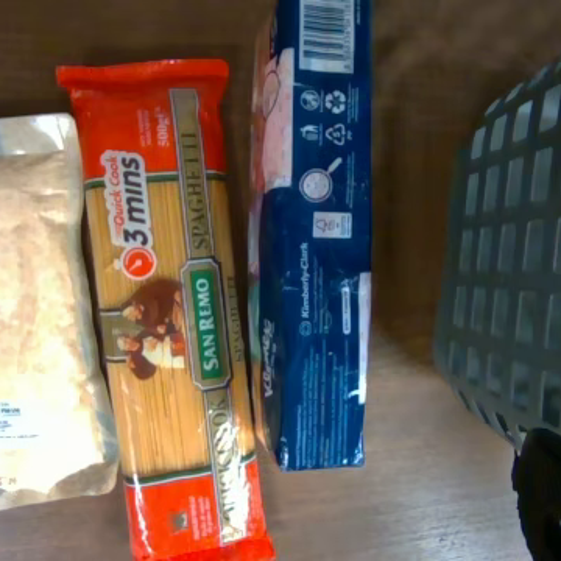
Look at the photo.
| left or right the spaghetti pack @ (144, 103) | left |
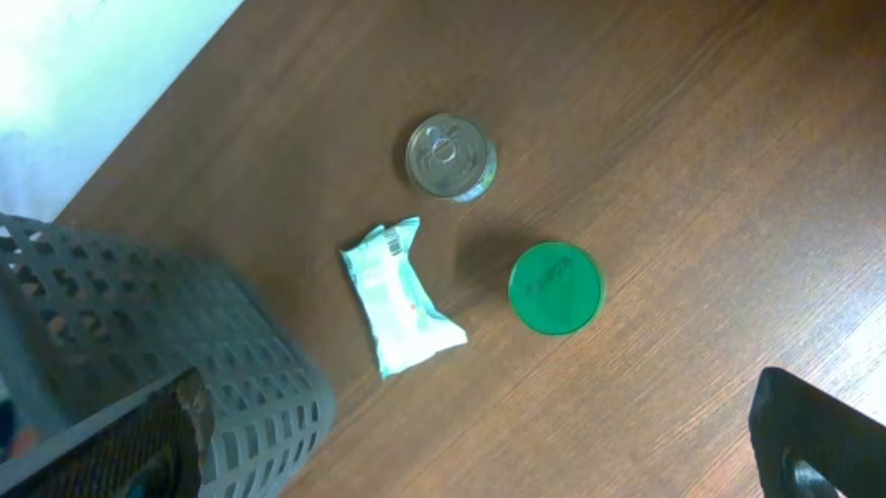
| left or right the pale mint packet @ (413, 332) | left |
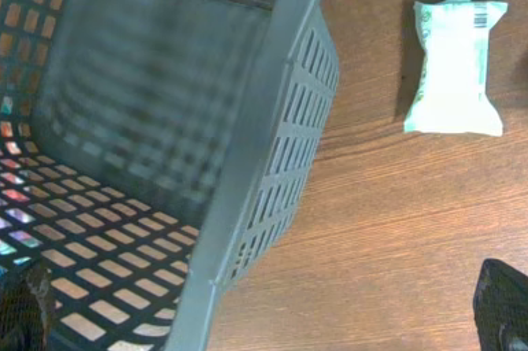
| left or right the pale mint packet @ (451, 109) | right |
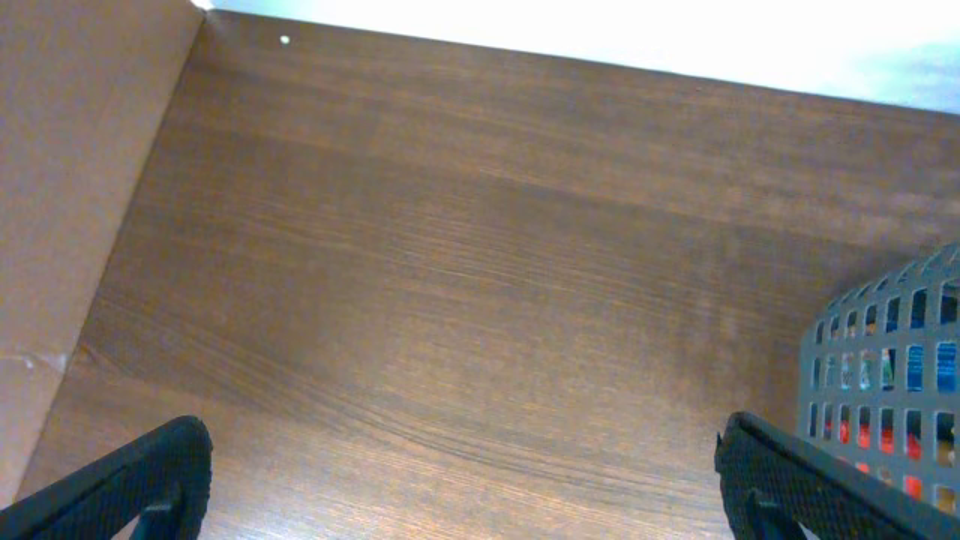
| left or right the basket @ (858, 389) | right |
